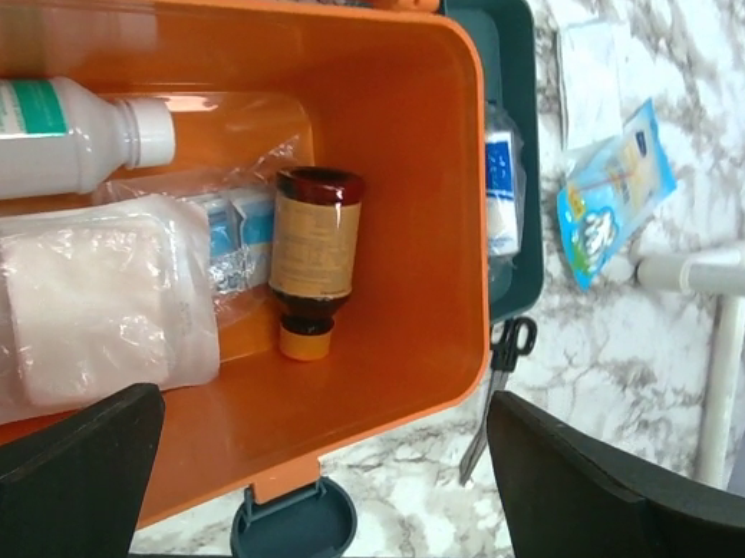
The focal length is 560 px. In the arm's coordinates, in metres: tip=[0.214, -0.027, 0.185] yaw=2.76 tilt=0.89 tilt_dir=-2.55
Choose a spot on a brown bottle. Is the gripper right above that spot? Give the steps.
Brown bottle: pixel (317, 201)
Where the gripper would land: (161, 333)
Error right in the picture ≈ 0.070 m
Error up in the picture ≈ 0.060 m
Picture right, in the arm's axes = (cos(yaw), sin(yaw)) = (cos(2.76), sin(2.76)) = (-0.928, 0.372)
Picture up, in the arm's axes = (-sin(yaw), cos(yaw)) = (-0.372, -0.928)
Move = error right · picture right + error up · picture up = 0.070 · (-0.928, 0.372) + 0.060 · (-0.372, -0.928) = (-0.087, -0.030) m
Goal = tip + move = (0.214, -0.027) + (-0.087, -0.030) = (0.127, -0.057) m
Distance to move = √((-0.087)² + (-0.030)²) = 0.092 m
Lined up (within 0.02 m)? 0.092 ≥ 0.02, so no
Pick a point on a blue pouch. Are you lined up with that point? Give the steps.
Blue pouch: pixel (612, 194)
Where the gripper would land: (161, 333)
Error right in the picture ≈ 0.389 m
Error up in the picture ≈ 0.078 m
Picture right, in the arm's axes = (cos(yaw), sin(yaw)) = (cos(2.76), sin(2.76)) = (-0.928, 0.372)
Picture up, in the arm's axes = (-sin(yaw), cos(yaw)) = (-0.372, -0.928)
Move = error right · picture right + error up · picture up = 0.389 · (-0.928, 0.372) + 0.078 · (-0.372, -0.928) = (-0.390, 0.072) m
Goal = tip + move = (0.214, -0.027) + (-0.390, 0.072) = (-0.176, 0.045) m
Distance to move = √((-0.390)² + 0.072²) = 0.397 m
Lined up (within 0.02 m)? 0.397 ≥ 0.02, so no
